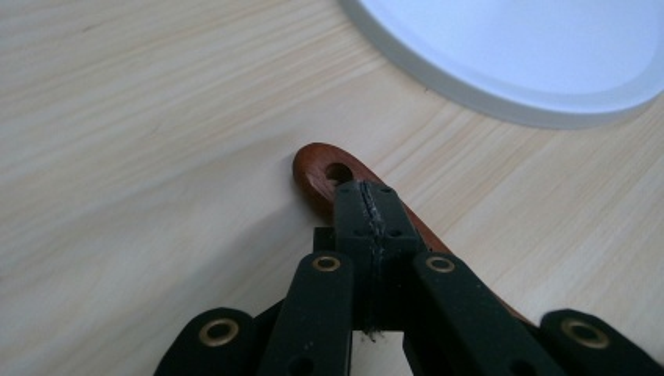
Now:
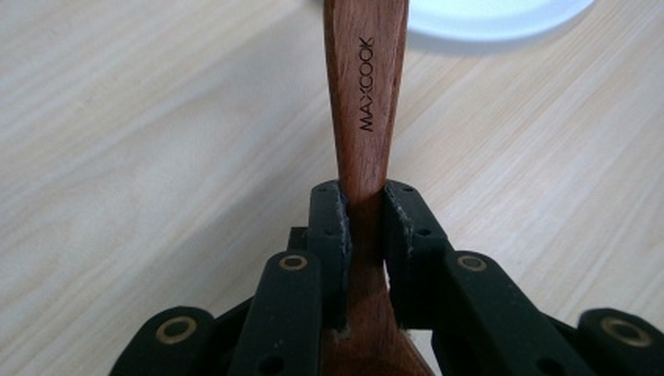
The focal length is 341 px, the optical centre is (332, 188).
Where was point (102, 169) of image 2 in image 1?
[155, 203]
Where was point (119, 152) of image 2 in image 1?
[178, 186]
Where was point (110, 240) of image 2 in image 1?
[149, 287]
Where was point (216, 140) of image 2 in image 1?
[286, 184]
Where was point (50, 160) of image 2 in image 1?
[101, 186]
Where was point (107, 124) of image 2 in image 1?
[170, 155]
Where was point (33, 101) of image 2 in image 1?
[98, 123]
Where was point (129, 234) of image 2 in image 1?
[173, 281]
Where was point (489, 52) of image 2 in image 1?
[565, 127]
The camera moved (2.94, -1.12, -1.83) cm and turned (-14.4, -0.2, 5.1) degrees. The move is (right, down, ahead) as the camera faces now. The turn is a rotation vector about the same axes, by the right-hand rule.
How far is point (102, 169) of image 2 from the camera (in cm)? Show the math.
In image 1: (155, 203)
Lens distortion: small
With the camera's turn undone = (155, 203) rotated by (14.4, 0.2, -5.1) degrees = (152, 133)
Parallax in x = 152 - 102 = 50 px
Pixels from centre = 152 - 332 = -180 px
Depth = (focal length × move right - pixels from centre × move ahead) / parallax = (341 × 2.94 - (-180) × (-1.83)) / 50 = (1002.54 - 329.4) / 50 = 673.14 / 50 = 13.5 cm
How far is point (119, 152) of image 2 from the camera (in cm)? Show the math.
In image 1: (178, 186)
Lens distortion: small
With the camera's turn undone = (178, 186) rotated by (14.4, 0.2, -5.1) degrees = (172, 113)
Parallax in x = 172 - 119 = 53 px
Pixels from centre = 172 - 332 = -160 px
Depth = (focal length × move right - pixels from centre × move ahead) / parallax = (341 × 2.94 - (-160) × (-1.83)) / 53 = (1002.54 - 292.8) / 53 = 709.74 / 53 = 13.4 cm
